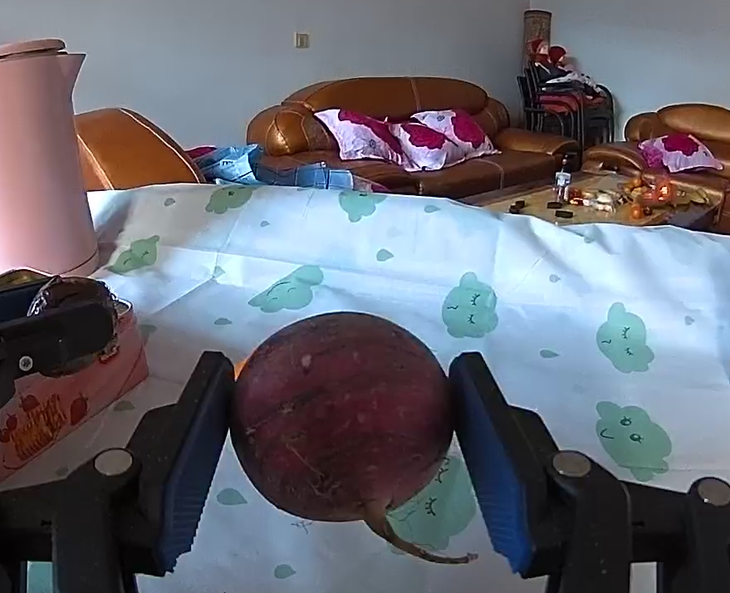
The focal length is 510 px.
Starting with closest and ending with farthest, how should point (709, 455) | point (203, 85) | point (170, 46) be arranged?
1. point (709, 455)
2. point (170, 46)
3. point (203, 85)

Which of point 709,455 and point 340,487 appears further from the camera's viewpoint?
point 709,455

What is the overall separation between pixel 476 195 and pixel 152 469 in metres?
2.679

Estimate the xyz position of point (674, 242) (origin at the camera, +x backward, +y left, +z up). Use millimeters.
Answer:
(-362, -255, 36)

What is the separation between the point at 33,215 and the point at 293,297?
0.808 feet

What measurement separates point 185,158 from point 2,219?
103.9 centimetres

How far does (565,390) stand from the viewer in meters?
0.293

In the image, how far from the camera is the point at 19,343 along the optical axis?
0.422 ft

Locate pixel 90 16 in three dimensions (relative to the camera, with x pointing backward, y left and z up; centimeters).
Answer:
(-195.5, 134.7, 134.1)

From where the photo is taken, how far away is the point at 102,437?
0.807 ft

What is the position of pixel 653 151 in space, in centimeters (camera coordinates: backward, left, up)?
(-289.8, -192.9, 89.6)

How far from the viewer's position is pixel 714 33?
2.871 meters

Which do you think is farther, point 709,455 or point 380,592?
point 709,455

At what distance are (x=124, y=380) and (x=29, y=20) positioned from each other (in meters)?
2.452

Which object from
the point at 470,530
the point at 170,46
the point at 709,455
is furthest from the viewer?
the point at 170,46

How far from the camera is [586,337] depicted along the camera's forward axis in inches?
13.80

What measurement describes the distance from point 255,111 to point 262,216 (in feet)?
8.282

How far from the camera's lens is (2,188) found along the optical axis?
356 mm

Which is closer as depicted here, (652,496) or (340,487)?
(652,496)

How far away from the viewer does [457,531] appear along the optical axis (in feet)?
0.666

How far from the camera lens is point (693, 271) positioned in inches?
13.54

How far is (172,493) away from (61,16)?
2656mm

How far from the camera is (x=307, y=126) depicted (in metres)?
2.545
